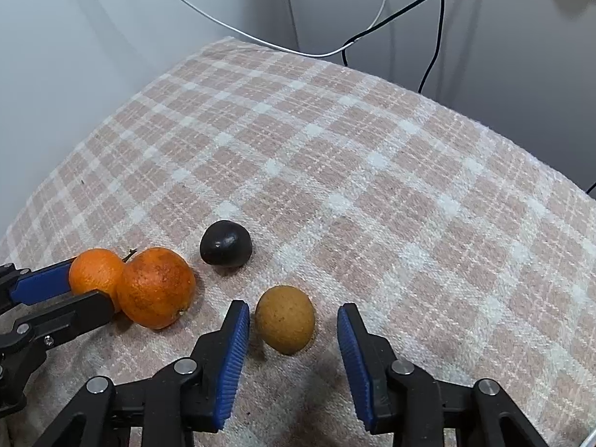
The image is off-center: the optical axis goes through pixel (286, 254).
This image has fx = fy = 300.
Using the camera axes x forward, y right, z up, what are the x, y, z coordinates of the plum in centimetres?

(13.4, -2.9, -0.4)

